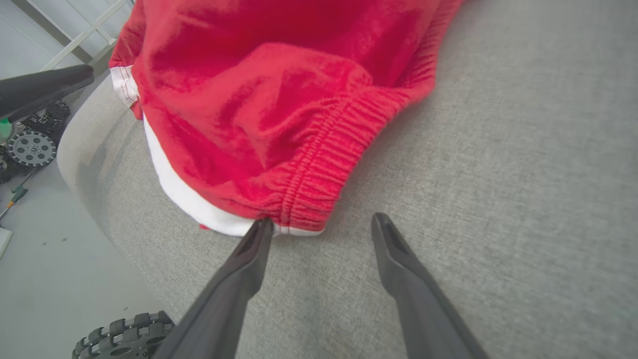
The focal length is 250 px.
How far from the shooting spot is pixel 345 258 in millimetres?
107

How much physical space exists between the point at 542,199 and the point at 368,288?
7.1 cm

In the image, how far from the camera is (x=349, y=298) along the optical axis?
0.099 m

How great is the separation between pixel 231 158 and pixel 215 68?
4.1 centimetres

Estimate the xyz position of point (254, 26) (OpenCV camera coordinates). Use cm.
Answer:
(-2.7, -7.2, 10.0)

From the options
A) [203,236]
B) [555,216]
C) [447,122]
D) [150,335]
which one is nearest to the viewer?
[555,216]

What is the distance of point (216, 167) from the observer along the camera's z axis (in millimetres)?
109

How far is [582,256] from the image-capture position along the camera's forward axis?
0.075 metres

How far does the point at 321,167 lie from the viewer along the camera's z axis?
0.091m

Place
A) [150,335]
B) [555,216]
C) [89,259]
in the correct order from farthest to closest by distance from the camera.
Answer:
[89,259]
[150,335]
[555,216]

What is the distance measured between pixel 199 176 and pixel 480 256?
11.7cm

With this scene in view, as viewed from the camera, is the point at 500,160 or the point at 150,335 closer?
the point at 500,160

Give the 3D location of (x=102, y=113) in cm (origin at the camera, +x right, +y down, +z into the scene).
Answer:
(-29.2, -11.6, 32.1)

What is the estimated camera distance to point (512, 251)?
0.084 m

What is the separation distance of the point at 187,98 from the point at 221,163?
0.030 m

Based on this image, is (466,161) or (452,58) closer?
(466,161)

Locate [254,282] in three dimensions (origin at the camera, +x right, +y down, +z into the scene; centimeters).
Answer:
(-2.2, 2.8, 8.2)

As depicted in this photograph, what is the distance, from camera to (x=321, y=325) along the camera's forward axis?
0.098 meters

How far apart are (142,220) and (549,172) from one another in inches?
9.47

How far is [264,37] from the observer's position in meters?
0.103

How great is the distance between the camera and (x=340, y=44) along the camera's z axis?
4.20 inches

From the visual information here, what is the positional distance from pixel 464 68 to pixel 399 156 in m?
0.056

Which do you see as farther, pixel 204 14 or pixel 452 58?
pixel 452 58
